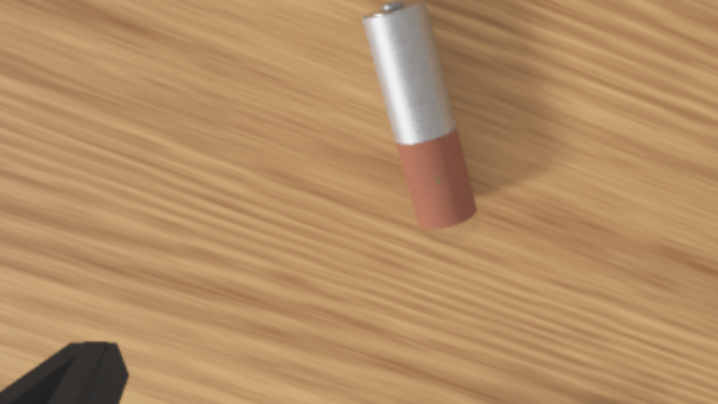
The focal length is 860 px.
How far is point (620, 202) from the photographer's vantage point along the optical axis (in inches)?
8.10

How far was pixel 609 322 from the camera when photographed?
0.216m

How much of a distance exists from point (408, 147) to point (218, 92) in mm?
46

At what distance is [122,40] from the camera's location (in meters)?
0.200

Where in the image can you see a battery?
[420,113]

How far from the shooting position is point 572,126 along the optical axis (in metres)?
0.200

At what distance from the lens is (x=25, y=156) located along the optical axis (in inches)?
8.26

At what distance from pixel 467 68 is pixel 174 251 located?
0.275 ft

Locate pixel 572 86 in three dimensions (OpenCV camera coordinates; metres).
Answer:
(0.050, -0.027, 0.197)

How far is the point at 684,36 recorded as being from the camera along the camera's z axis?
0.192m

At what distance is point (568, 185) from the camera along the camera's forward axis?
0.205 meters

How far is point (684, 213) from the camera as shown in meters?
0.206

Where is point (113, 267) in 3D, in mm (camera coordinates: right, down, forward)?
(-60, 16, 218)
